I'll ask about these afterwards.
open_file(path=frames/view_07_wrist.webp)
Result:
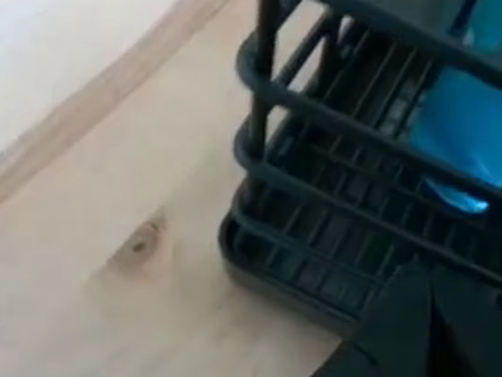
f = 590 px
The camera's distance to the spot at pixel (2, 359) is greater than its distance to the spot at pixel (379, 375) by 11.5 cm.
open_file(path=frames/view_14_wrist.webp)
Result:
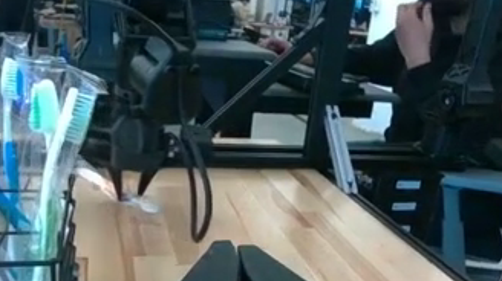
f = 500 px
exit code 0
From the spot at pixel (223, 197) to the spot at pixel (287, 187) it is 11.3 cm.
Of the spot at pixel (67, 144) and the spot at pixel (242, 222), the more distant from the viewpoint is the spot at pixel (242, 222).
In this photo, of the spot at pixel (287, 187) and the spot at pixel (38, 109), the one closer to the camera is the spot at pixel (38, 109).
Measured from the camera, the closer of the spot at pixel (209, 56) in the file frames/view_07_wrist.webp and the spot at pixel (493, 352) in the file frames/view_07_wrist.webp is the spot at pixel (493, 352) in the file frames/view_07_wrist.webp.
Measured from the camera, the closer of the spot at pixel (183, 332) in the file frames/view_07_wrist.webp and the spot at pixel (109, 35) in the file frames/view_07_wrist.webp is the spot at pixel (183, 332) in the file frames/view_07_wrist.webp.
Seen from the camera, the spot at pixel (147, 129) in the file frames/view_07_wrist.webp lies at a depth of 22.6 cm.
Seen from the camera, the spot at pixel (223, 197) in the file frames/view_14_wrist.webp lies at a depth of 67.3 cm.
